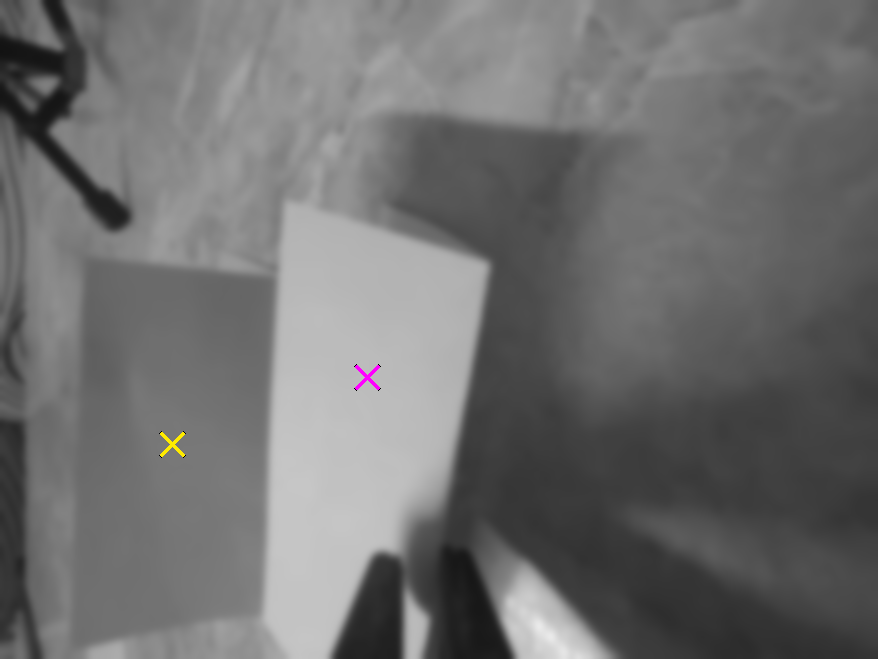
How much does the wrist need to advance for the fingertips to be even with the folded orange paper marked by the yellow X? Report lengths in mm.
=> About 49 millimeters.
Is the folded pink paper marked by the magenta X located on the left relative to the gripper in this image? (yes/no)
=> Yes.
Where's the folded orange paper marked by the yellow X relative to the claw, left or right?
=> Left.
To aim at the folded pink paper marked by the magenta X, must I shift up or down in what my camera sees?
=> Up.
